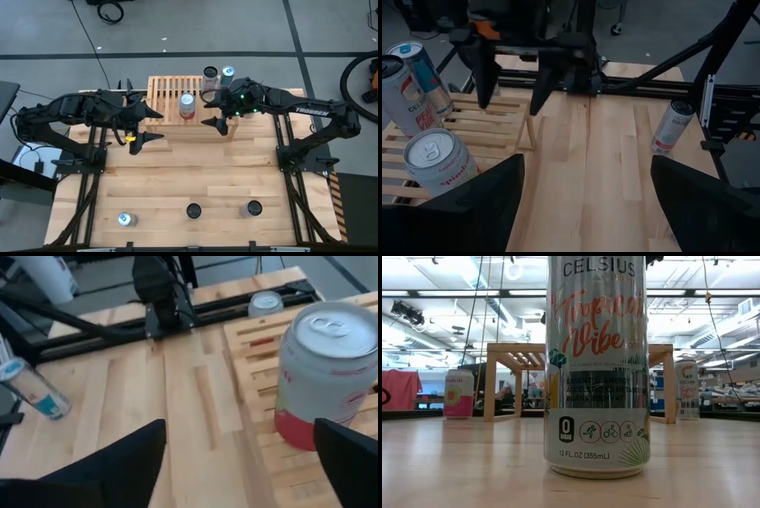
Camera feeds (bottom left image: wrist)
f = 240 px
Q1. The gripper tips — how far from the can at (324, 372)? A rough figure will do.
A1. About 7cm.

